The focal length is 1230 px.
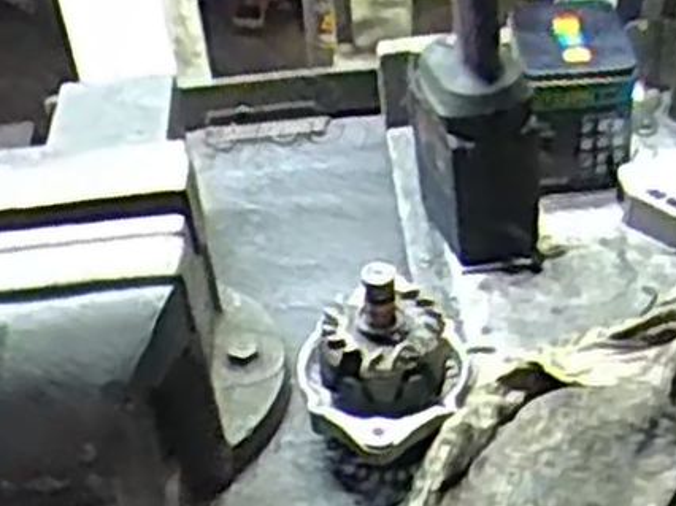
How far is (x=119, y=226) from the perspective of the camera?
2.263 feet

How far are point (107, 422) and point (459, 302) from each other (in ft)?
1.287

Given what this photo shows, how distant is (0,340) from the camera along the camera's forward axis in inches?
25.94

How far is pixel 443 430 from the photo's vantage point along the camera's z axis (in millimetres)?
845

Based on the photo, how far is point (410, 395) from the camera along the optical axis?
84.9 cm

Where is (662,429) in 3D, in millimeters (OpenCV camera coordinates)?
(216, 117, 802)

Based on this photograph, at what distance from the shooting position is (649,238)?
1.019 m

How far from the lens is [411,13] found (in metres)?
1.642

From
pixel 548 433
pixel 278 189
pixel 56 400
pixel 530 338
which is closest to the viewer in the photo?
pixel 56 400

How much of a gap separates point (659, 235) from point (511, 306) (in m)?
0.147

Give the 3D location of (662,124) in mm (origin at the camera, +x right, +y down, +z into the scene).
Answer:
(314, -124, 1190)

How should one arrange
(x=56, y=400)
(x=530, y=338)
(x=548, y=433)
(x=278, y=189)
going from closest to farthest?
(x=56, y=400) < (x=548, y=433) < (x=530, y=338) < (x=278, y=189)

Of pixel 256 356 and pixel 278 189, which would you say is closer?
pixel 256 356

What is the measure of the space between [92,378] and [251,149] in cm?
63.7

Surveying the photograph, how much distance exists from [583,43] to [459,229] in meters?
0.195

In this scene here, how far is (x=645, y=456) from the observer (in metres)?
0.790

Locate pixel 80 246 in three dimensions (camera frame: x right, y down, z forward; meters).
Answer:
(-0.142, -0.003, 0.682)

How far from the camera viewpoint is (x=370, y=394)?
0.854 meters

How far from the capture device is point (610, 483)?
776 mm

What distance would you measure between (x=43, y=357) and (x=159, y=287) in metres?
0.071

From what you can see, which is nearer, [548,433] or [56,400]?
[56,400]

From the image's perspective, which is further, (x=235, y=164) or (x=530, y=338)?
(x=235, y=164)

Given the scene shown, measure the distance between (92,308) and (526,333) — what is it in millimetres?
401
